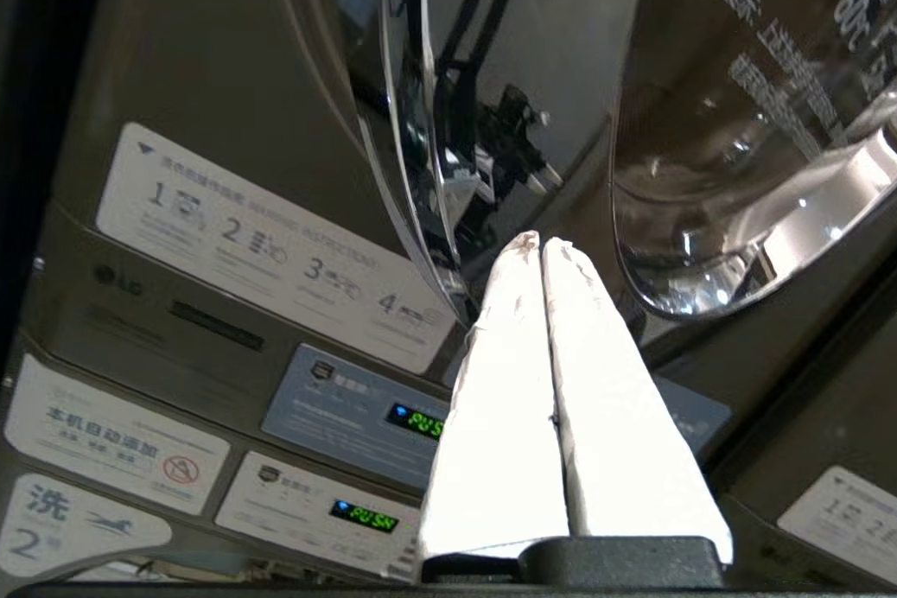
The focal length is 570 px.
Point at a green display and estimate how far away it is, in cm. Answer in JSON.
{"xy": [352, 512], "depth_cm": 57.1}
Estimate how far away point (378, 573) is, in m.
0.611
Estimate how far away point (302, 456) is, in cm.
53.6
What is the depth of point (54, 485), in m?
0.540
